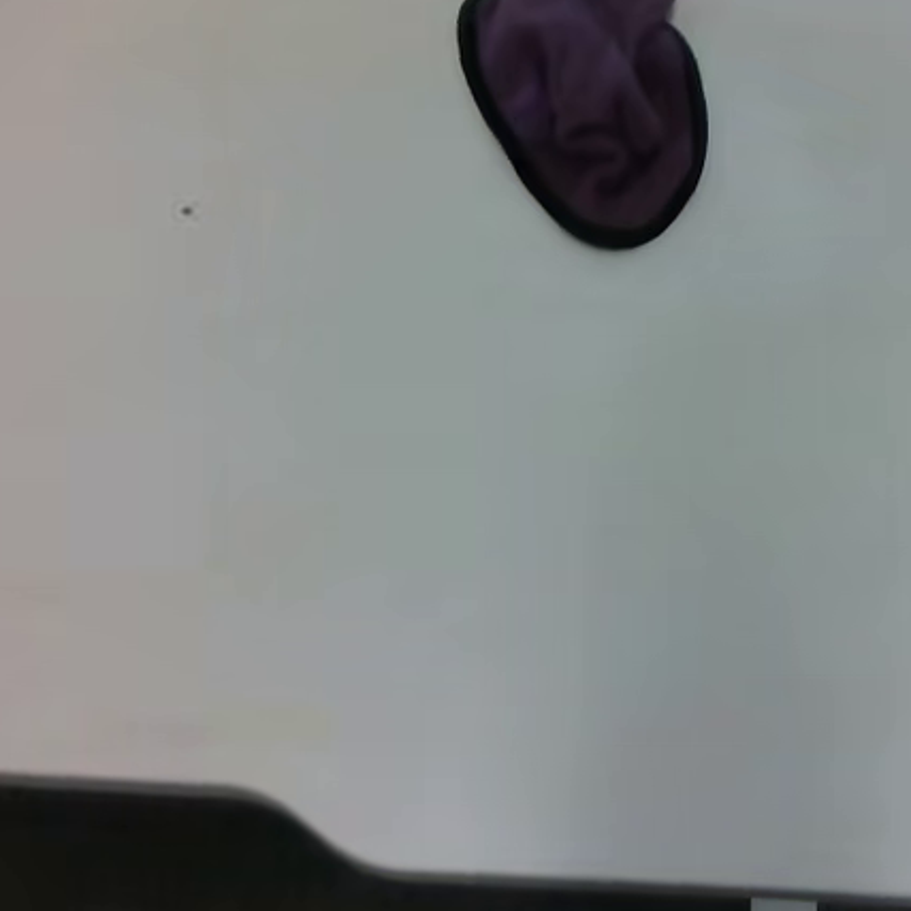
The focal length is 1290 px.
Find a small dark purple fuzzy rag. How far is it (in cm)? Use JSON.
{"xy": [581, 73], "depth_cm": 58.4}
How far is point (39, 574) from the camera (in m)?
0.488
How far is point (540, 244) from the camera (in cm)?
57.6
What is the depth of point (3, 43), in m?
0.609
